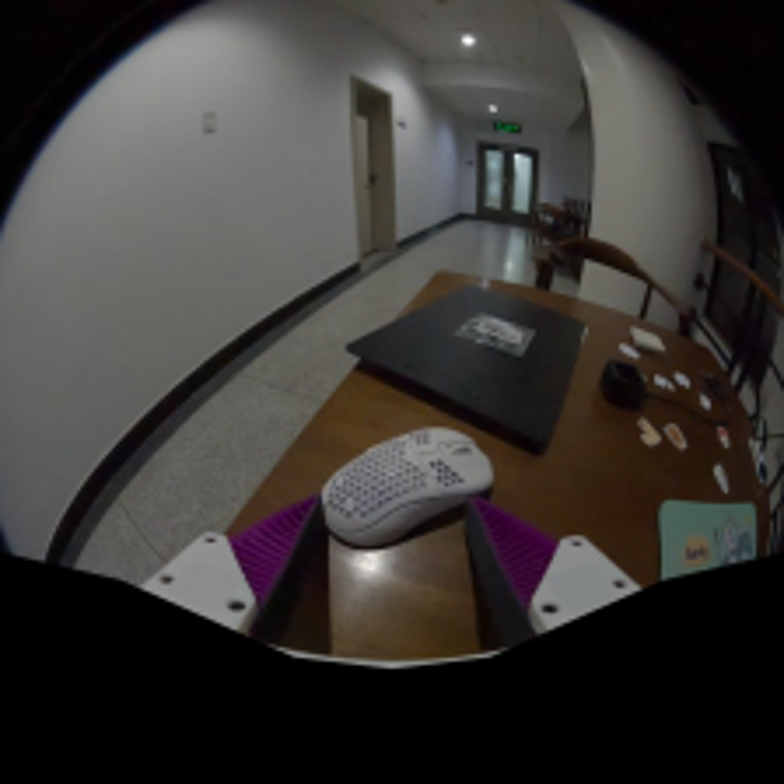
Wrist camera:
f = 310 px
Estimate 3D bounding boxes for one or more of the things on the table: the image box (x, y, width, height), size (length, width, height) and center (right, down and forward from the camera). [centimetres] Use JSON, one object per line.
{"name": "white computer mouse", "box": [322, 427, 172, 119], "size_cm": [11.6, 5.5, 3.2], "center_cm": [1.0, 6.4, 20.2]}

